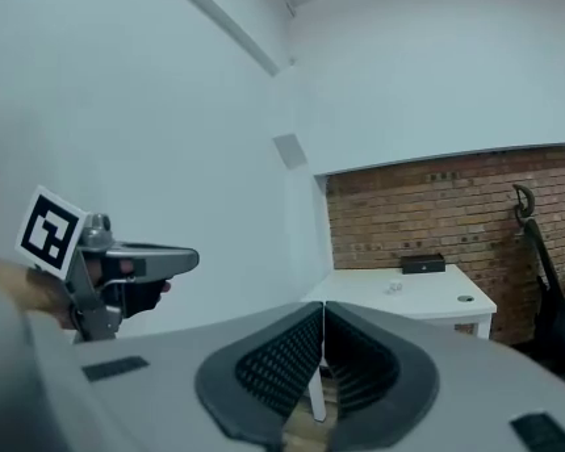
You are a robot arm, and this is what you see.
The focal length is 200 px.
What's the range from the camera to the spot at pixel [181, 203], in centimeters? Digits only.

68.7

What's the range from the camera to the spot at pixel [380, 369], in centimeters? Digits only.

6.1

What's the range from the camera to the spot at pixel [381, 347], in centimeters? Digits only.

6.3

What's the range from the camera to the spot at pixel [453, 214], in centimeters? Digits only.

91.1

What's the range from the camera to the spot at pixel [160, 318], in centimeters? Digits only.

57.7

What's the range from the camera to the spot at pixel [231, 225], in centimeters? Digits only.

87.3

